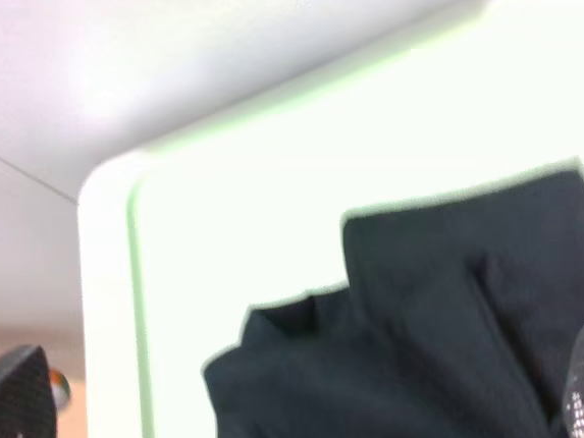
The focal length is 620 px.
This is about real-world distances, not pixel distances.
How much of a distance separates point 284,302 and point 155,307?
0.276 ft

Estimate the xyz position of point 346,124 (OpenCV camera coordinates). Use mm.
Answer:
(31, -55, 360)

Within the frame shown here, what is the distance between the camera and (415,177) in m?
0.34

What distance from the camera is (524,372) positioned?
0.28 metres

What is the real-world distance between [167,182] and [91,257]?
67 mm

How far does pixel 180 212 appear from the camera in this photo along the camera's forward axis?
38.2 cm

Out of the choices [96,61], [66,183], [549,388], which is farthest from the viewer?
[66,183]

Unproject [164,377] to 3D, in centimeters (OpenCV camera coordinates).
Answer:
(-7.2, 9.0, 35.1)

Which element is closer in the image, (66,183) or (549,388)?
(549,388)

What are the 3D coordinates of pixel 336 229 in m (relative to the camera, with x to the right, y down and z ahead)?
(0.025, 0.006, 0.344)

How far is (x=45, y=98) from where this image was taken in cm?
35.8

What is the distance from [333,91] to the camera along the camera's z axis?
367 mm

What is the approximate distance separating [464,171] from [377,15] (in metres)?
0.10

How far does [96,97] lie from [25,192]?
122 millimetres

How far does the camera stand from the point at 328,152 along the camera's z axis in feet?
1.18

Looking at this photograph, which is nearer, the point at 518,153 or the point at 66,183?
the point at 518,153

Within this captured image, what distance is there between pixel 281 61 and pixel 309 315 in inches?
5.93

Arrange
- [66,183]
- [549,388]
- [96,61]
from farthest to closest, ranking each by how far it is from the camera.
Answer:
1. [66,183]
2. [96,61]
3. [549,388]

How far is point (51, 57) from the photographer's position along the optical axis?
0.33 m

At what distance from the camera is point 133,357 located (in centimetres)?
35.7

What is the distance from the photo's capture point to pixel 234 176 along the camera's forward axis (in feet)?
1.24

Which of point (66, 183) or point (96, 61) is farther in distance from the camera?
point (66, 183)

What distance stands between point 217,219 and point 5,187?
0.17 metres
